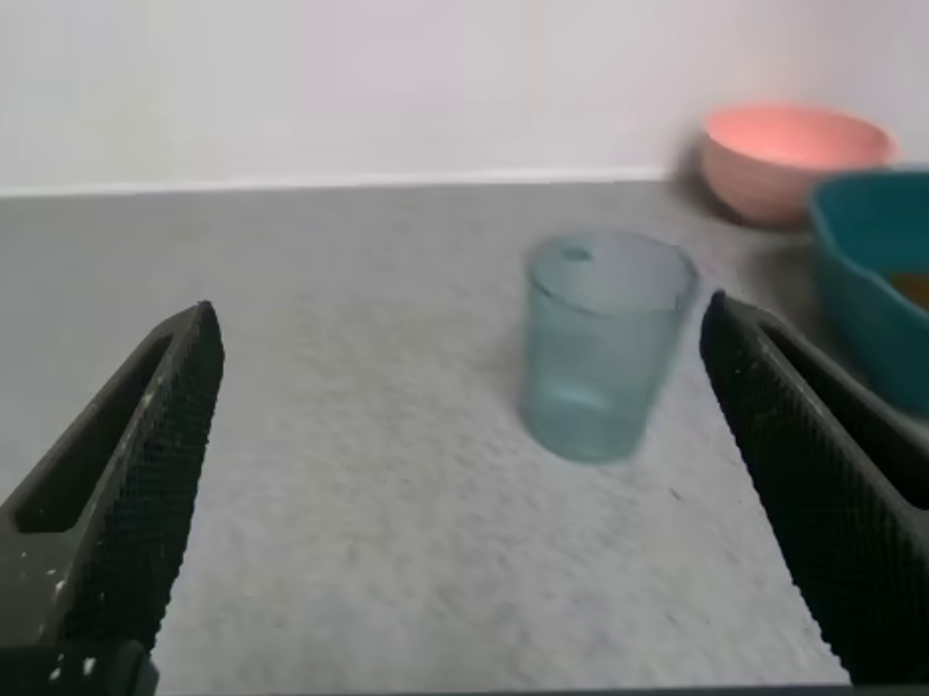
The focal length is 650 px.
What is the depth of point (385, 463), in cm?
36.8
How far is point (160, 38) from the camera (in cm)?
59.5
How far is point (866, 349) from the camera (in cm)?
39.2
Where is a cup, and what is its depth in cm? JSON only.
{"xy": [603, 348], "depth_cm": 31.5}
